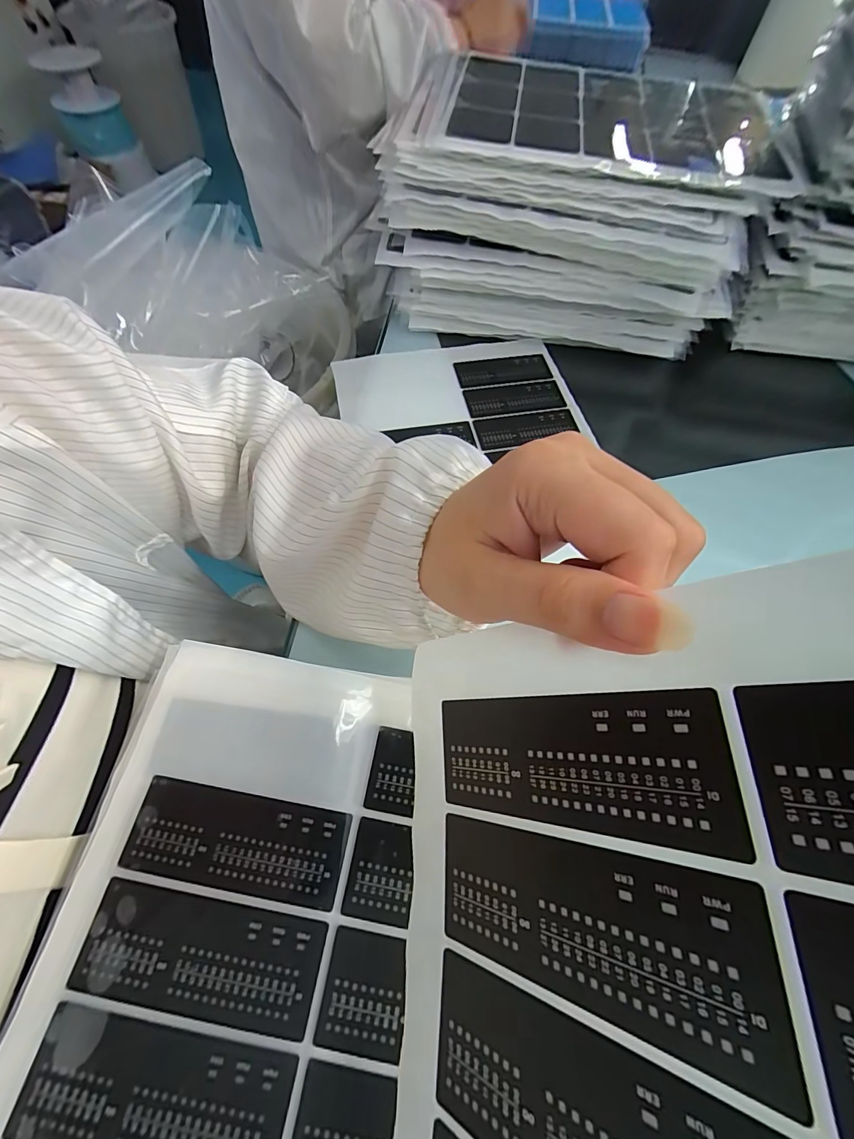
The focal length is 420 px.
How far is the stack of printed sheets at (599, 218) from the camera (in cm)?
41.1
